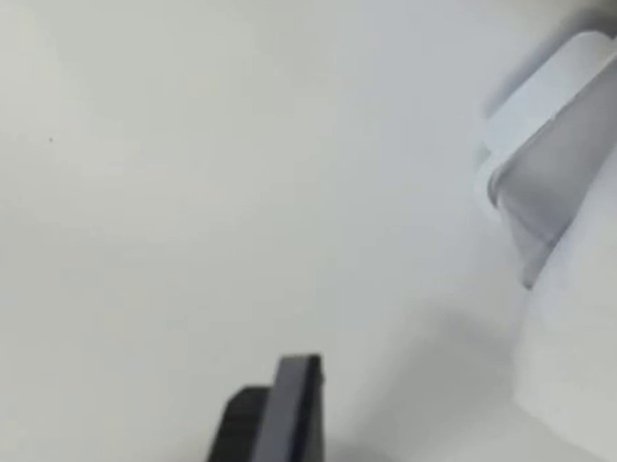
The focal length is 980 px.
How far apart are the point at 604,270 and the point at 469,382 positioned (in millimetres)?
171

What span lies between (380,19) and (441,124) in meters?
0.047

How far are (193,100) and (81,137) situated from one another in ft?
0.164

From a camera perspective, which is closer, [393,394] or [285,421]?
[285,421]

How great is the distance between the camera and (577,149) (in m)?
0.360

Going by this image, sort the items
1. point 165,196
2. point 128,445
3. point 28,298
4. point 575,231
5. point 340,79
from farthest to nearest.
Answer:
point 128,445, point 28,298, point 165,196, point 340,79, point 575,231

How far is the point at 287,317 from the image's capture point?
0.432 m

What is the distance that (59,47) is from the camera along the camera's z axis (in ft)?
1.235

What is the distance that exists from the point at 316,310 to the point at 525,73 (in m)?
0.140

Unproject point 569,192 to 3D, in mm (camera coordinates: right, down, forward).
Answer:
(99, -15, 362)

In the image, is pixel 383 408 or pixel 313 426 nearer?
pixel 313 426

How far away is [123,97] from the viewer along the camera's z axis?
0.384m

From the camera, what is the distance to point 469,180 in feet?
1.255

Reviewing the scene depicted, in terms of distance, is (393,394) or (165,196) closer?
(165,196)

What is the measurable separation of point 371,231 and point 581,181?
0.089 metres

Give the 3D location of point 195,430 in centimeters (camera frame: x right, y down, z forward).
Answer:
(-5.4, 9.7, 47.7)

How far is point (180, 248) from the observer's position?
0.419 meters

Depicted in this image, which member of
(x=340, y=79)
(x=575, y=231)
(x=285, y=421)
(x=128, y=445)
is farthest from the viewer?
(x=128, y=445)

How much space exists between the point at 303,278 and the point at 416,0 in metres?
0.131

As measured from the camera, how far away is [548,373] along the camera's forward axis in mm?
300

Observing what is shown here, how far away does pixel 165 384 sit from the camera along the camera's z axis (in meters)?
0.463

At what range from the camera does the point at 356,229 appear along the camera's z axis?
1.321 feet

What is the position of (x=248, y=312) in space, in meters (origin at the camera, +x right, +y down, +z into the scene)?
(-0.026, 0.036, 0.434)
